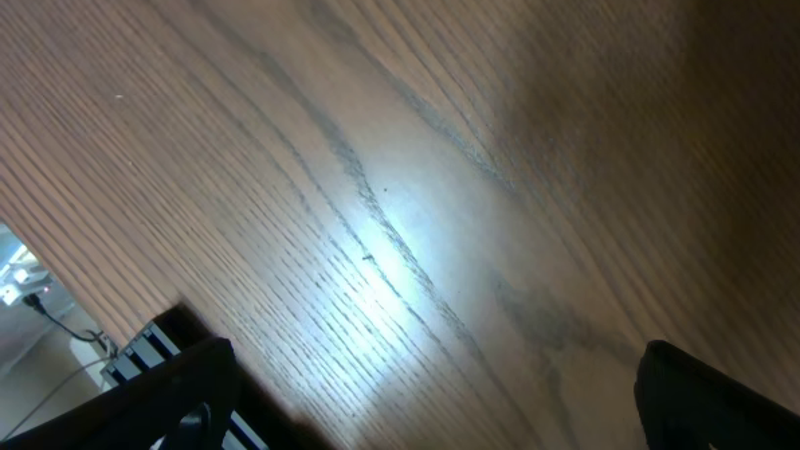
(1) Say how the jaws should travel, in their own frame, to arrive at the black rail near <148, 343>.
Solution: left by 16.8 cm, down by 11.1 cm, forward by 12.3 cm
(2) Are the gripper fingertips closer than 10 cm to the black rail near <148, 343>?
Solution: no
